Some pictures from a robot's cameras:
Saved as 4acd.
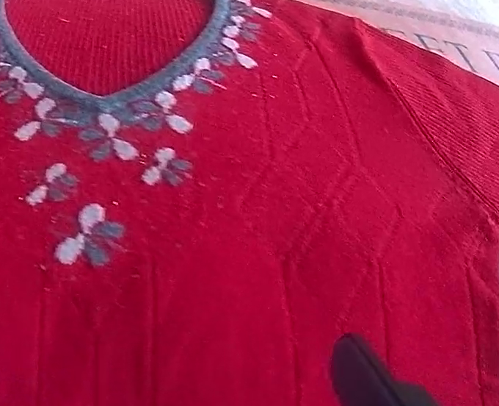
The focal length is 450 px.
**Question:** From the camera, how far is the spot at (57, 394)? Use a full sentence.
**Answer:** Seen from the camera, the spot at (57, 394) lies at a depth of 15.1 cm.

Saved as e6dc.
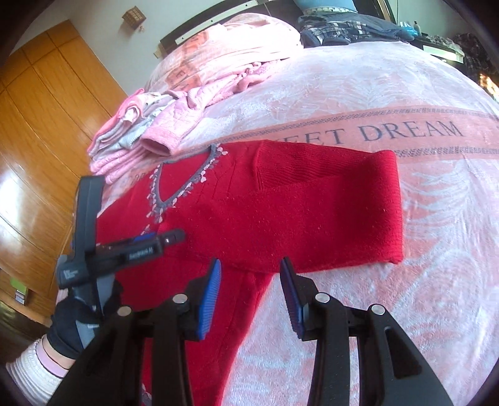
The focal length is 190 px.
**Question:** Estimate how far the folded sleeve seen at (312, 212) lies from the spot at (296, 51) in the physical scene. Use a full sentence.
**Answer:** The actual distance between the spot at (296, 51) and the folded sleeve seen at (312, 212) is close to 92.6 cm.

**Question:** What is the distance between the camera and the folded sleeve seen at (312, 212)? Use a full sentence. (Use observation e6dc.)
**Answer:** The z-distance from the camera to the folded sleeve seen at (312, 212) is 18.3 cm.

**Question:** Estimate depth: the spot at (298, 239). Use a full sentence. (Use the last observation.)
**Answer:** The estimated depth of the spot at (298, 239) from the camera is 17.7 cm.

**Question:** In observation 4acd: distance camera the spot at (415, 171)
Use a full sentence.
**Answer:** The spot at (415, 171) lies at roughly 25.7 cm from the camera.

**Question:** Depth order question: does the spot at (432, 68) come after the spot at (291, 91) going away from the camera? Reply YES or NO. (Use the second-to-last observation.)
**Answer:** YES.

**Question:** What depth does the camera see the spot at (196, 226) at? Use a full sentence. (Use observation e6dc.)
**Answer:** The spot at (196, 226) lies at roughly 24.6 cm from the camera.

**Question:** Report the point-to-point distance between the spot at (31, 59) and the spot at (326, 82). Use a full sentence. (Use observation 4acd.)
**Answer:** Between the spot at (31, 59) and the spot at (326, 82), the distance is 18.6 cm.

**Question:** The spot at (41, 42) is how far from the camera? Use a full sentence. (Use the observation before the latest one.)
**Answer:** The camera is separated from the spot at (41, 42) by 25.3 cm.

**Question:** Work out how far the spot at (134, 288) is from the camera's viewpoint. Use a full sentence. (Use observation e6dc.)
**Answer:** The camera sees the spot at (134, 288) at a depth of 24.3 cm.

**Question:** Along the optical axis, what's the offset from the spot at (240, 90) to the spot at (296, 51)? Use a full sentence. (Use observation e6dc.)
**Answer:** From the camera, the spot at (296, 51) is more distant than the spot at (240, 90) by 11.9 cm.

